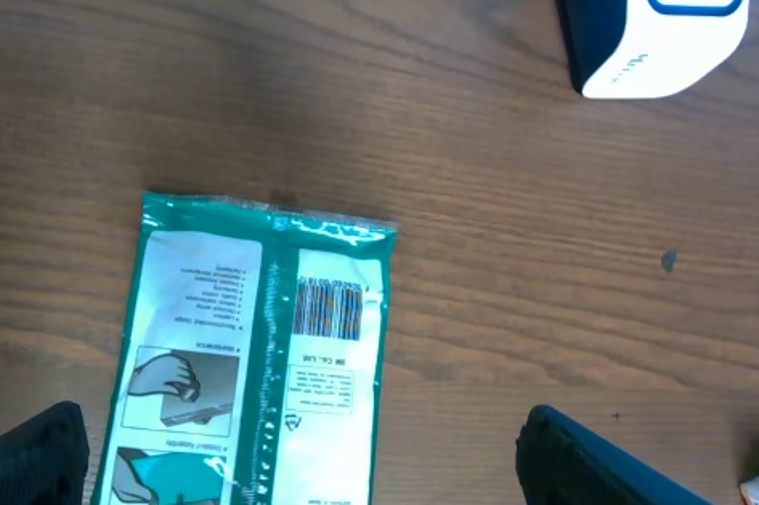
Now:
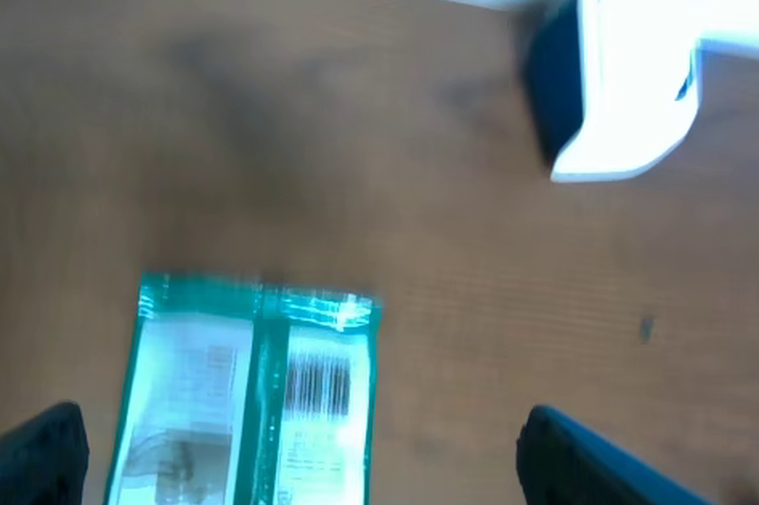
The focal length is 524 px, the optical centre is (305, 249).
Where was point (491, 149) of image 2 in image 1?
[518, 69]
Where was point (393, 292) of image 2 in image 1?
[408, 215]
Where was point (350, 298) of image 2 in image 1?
[363, 223]
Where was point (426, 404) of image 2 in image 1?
[438, 332]
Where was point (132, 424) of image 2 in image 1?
[136, 343]
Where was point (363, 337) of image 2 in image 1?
[376, 262]
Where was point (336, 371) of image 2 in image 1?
[347, 295]
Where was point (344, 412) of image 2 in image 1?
[354, 337]
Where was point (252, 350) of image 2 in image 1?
[261, 273]
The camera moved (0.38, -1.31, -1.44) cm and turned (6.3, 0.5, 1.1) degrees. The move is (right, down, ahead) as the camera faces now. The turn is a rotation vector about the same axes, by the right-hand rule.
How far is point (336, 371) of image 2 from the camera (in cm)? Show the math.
Match in image 1: (347, 295)
Lens distortion: small
Without the rotation = (347, 295) rotated by (-6.3, -0.5, -1.1) degrees = (344, 353)
Parallax in y = 353 - 371 = -18 px
Pixels from centre = 353 - 249 = 104 px
Depth = (focal length × move down - pixels from centre × move ahead) / parallax = (524 × (-1.31) - 104 × (-1.44)) / (-18) = (-686.44 - (-149.76)) / (-18) = -536.68 / (-18) = 29.8 cm
